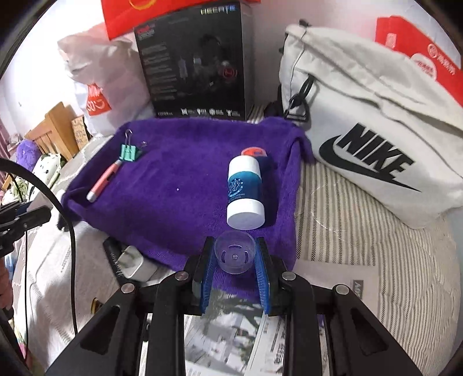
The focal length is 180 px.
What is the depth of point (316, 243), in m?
0.17
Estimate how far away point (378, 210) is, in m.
0.18
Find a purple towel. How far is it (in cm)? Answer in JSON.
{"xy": [163, 201], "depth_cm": 20.8}
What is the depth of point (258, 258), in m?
0.10
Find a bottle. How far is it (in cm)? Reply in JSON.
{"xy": [245, 209], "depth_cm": 15.4}
